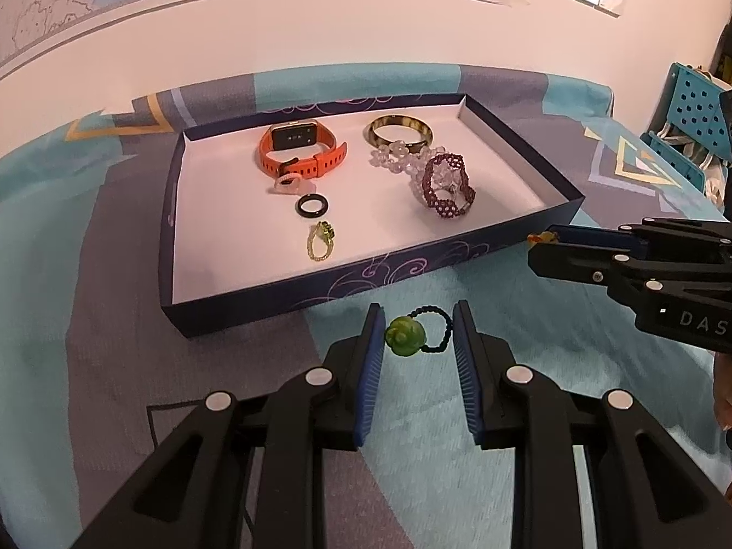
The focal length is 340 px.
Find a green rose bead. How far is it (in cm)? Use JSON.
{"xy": [404, 335], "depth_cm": 12.0}
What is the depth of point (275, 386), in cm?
14.3
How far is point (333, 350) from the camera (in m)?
0.10
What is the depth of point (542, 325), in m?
0.19
